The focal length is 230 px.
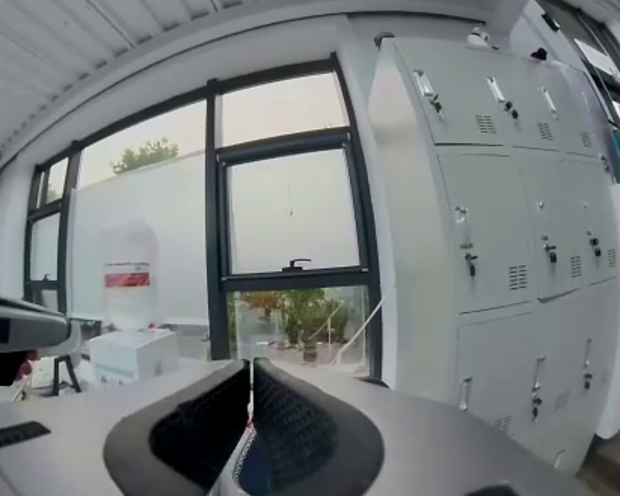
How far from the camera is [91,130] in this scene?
153.9 cm

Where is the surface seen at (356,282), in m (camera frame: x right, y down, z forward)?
(0.276, 0.201, 1.357)

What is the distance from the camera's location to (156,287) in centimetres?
88.8

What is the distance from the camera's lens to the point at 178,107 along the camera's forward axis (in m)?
1.584

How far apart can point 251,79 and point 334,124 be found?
0.806m

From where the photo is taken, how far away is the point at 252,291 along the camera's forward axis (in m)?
1.421

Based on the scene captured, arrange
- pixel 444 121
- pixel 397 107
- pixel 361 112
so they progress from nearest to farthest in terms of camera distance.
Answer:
1. pixel 444 121
2. pixel 397 107
3. pixel 361 112

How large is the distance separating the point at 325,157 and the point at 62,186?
2836 millimetres

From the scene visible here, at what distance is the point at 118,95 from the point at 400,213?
235.0 cm

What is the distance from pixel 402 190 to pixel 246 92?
1511 millimetres

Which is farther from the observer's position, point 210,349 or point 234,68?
point 234,68

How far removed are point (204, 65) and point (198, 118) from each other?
0.431 meters

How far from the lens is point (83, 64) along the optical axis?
1056 mm

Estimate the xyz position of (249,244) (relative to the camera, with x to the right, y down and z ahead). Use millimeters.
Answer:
(-382, -19, 1420)

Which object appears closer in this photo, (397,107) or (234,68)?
(397,107)

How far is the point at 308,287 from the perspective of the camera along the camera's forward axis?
1.362m

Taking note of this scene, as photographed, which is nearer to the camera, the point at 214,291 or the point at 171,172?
the point at 214,291

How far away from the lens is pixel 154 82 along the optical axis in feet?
4.371

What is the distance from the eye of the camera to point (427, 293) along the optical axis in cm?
72.8

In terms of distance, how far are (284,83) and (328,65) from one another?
38.0 cm

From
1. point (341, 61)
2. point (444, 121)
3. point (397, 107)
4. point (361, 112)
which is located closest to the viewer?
point (444, 121)

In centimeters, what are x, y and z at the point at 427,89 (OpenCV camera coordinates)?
(40.7, -50.1, 64.9)

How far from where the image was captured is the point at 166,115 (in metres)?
1.603
